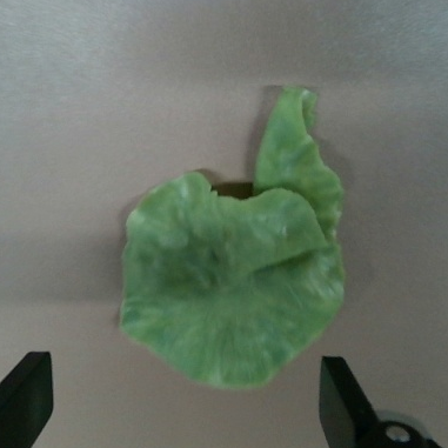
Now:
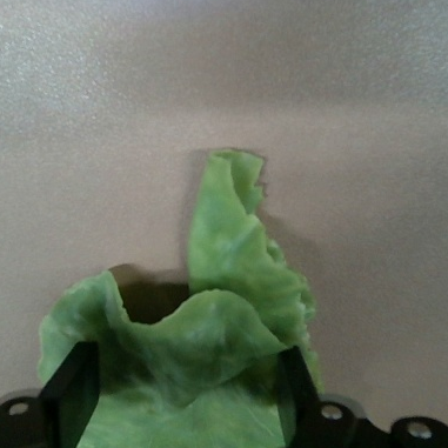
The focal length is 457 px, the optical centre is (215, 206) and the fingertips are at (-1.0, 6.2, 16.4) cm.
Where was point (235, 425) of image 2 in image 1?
[272, 300]
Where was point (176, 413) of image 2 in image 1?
[232, 285]
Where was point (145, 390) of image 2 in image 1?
[213, 264]
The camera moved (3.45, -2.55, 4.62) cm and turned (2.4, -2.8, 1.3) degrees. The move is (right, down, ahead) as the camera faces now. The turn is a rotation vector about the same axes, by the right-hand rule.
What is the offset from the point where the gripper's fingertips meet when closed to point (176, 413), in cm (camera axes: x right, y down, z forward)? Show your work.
Match in image 1: (232, 285)
Lens distortion: small
Corrected for the turn = (232, 285) rotated by (-2.4, 2.8, -1.3) degrees = (257, 304)
Parallax in y = 304 - 413 = -109 px
Pixels from centre = 304 - 206 = 98 px
Depth = (focal length * move down - pixels from centre * move ahead) / parallax = (457 * (-2.55) - 98 * 4.62) / (-109) = (-1165.35 - 452.76) / (-109) = -1618.11 / (-109) = 14.8 cm
Right of the camera = (x - centre x) * depth / focal length = (176 - 215) * 14.8 / 457 = -1.3 cm
Down from the camera = (y - centre y) * depth / focal length = (413 - 206) * 14.8 / 457 = 6.7 cm
Offset = (right, down, depth) - fingertips = (-1.3, 6.7, 14.8) - (-1.0, 6.2, 16.4) = (-0.3, 0.5, -1.6) cm
Between the fingers? yes
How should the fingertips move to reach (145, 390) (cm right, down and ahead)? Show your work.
Match in image 1: (213, 264)
Lens distortion: small
Corrected for the turn = (213, 264) rotated by (-2.4, 2.8, -1.3) degrees = (237, 283)
Parallax in y = 283 - 390 = -107 px
Pixels from centre = 283 - 206 = 77 px
Depth = (focal length * move down - pixels from centre * move ahead) / parallax = (457 * (-2.55) - 77 * 4.62) / (-107) = (-1165.35 - 355.74) / (-107) = -1521.09 / (-107) = 14.2 cm
Right of the camera = (x - centre x) * depth / focal length = (145 - 215) * 14.2 / 457 = -2.2 cm
Down from the camera = (y - centre y) * depth / focal length = (390 - 206) * 14.2 / 457 = 5.7 cm
Offset = (right, down, depth) - fingertips = (-2.2, 5.7, 14.2) - (-1.0, 6.2, 16.4) = (-1.2, -0.5, -2.2) cm
Between the fingers? yes
